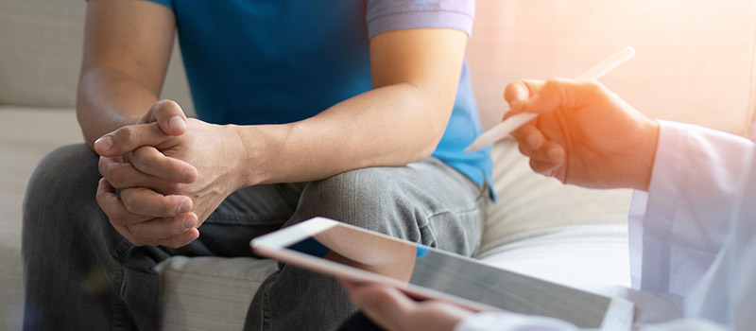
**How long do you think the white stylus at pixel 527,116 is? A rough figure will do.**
6 inches

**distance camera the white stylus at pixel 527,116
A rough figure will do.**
30 inches

